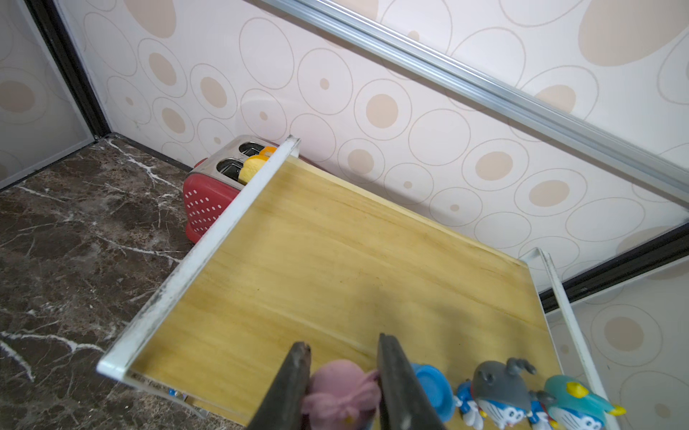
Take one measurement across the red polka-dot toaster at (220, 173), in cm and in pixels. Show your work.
Physical size ≈ 18.4 cm
Endpoints: (186, 214), (253, 136)
Size in the image = sqrt((253 - 186)^2 + (214 - 136)^2) = 103 px
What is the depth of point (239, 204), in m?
0.17
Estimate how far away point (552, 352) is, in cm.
20.8
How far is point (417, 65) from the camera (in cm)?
33.9
